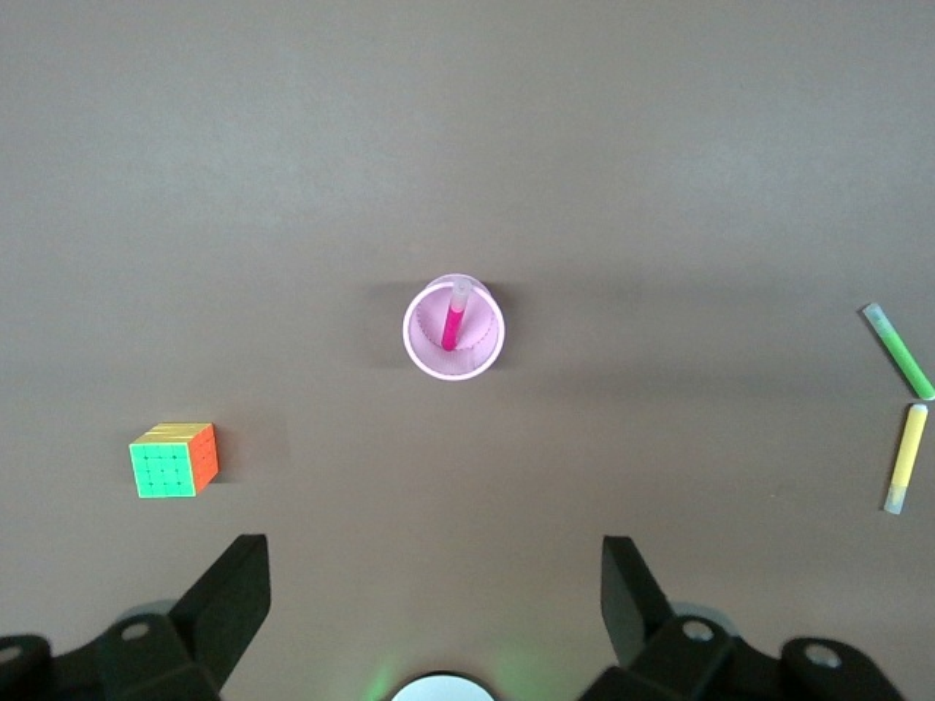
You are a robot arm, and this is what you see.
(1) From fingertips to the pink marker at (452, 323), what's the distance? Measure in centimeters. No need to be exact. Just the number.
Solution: 39
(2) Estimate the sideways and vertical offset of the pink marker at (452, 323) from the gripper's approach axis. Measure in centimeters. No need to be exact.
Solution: left 1 and up 6
